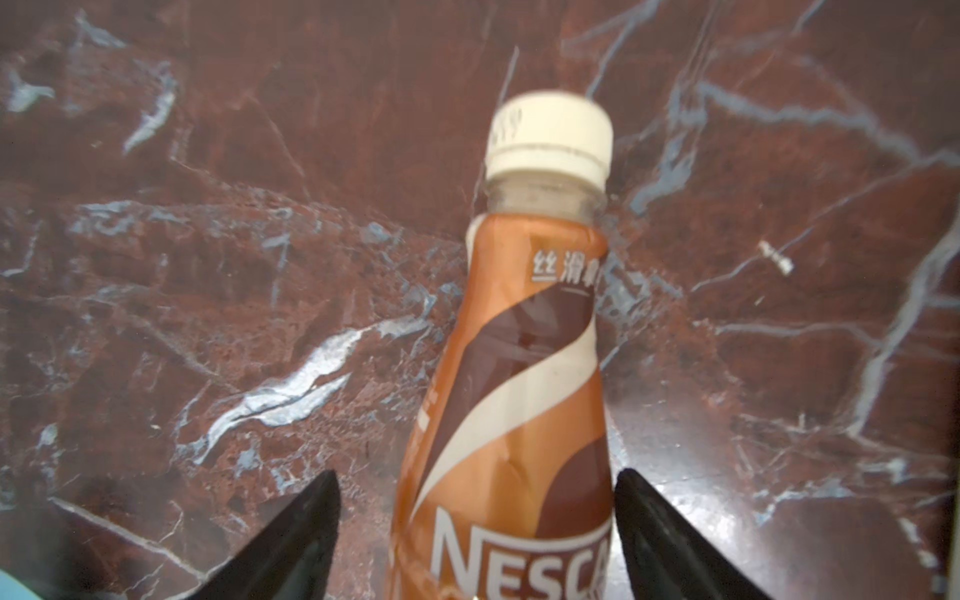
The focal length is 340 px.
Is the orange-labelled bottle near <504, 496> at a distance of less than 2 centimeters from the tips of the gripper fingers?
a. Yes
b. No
b. No
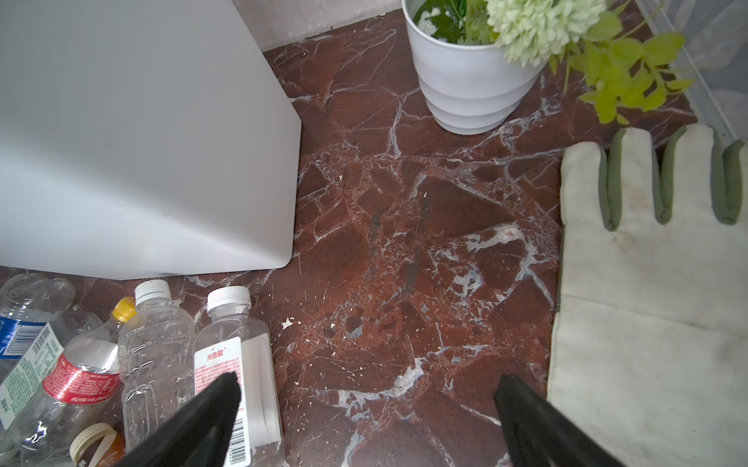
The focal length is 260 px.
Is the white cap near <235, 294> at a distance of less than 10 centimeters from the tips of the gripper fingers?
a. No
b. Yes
a. No
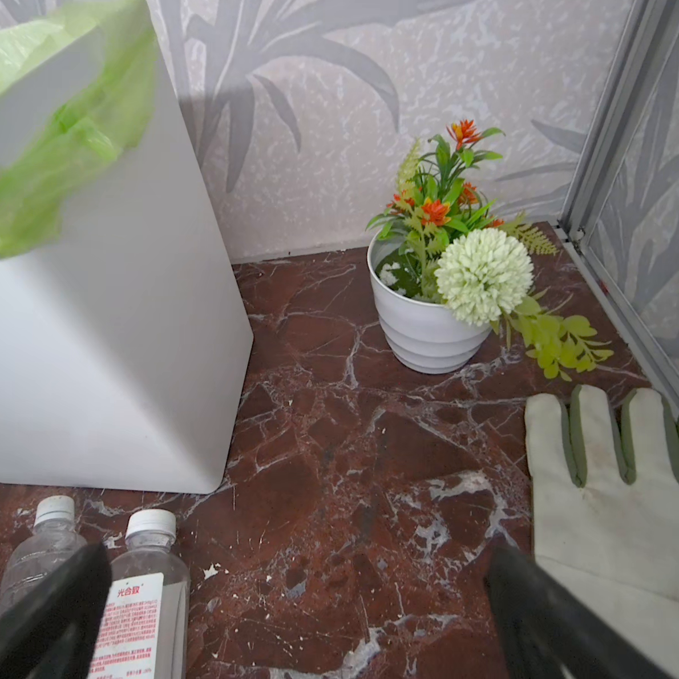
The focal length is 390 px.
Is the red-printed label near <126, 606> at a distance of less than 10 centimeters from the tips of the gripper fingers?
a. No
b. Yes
a. No
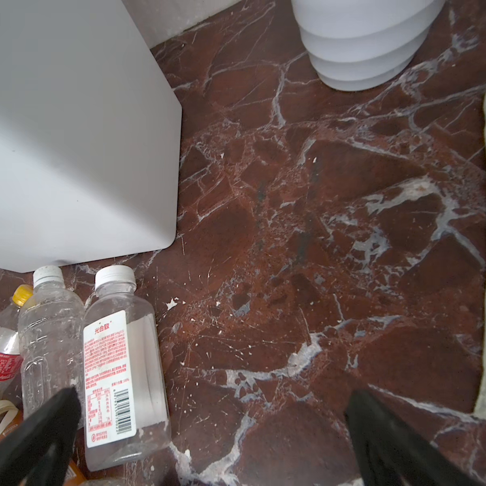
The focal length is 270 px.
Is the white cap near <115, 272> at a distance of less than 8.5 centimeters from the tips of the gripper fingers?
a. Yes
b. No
b. No
